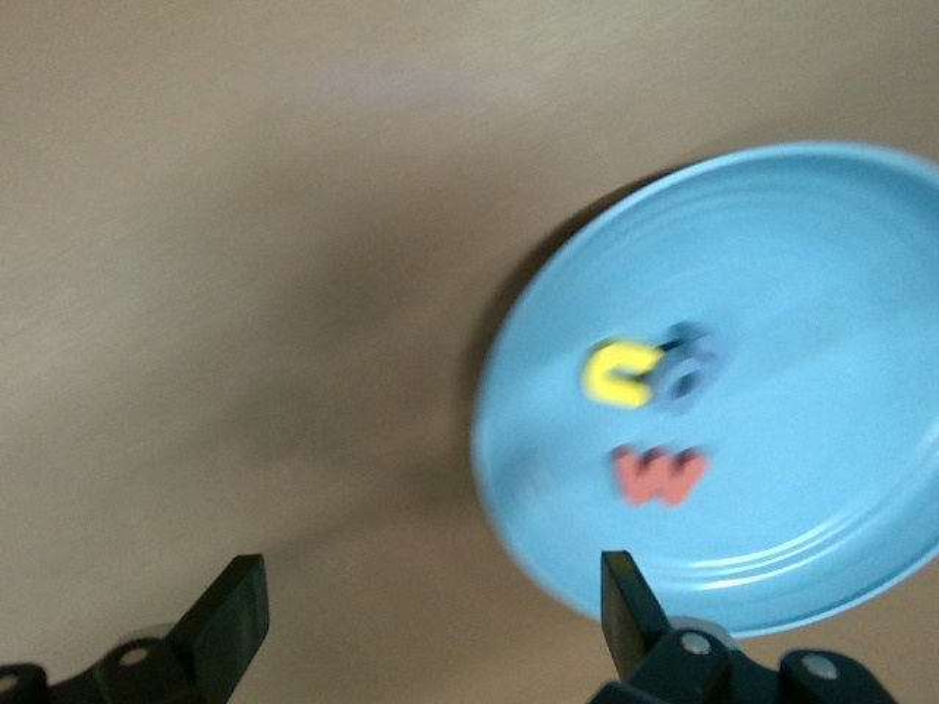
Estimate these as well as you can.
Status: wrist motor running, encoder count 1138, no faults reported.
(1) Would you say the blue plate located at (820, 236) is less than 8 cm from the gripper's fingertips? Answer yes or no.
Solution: no
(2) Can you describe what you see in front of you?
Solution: A round blue plate sits on a plain brownish surface, partly cut off at the right edge of the view. On it are a few small colourful letter-like pieces: a yellow one, a bluish one and a red one. My two black gripper fingers show along the bottom, and the picture is somewhat blurry.
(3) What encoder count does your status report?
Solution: My status reports an encoder count of 1138.
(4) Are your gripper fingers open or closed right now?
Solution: Open, spread apart
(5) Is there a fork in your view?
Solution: No, there's no fork.
